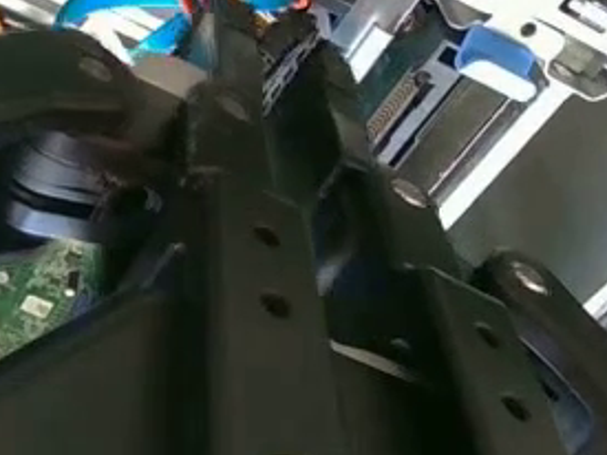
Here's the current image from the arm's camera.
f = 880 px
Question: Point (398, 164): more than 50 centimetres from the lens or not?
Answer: No

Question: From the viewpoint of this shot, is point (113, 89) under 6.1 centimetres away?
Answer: No

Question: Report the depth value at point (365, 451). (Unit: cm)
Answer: 8.7

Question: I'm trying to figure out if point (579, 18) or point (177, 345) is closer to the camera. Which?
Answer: point (177, 345)

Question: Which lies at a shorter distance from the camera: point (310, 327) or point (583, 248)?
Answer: point (310, 327)

